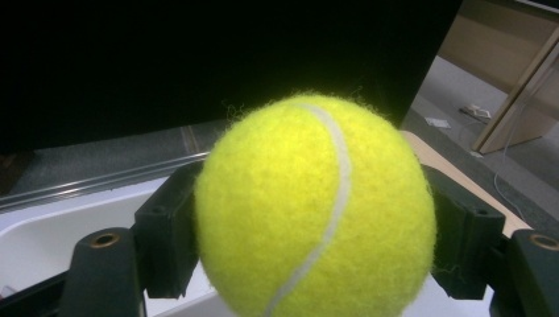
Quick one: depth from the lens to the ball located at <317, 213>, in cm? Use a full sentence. From where the picture was taken, the ball located at <317, 213> is about 6.0 cm away.
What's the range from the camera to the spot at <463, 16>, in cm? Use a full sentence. The range from the camera to the spot at <463, 16> is 148.5 cm.
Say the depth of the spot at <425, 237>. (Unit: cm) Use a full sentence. The distance from the camera to the spot at <425, 237> is 6.7 cm.
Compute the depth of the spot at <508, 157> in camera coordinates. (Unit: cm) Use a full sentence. Along the camera's viewing axis, the spot at <508, 157> is 154.8 cm out.
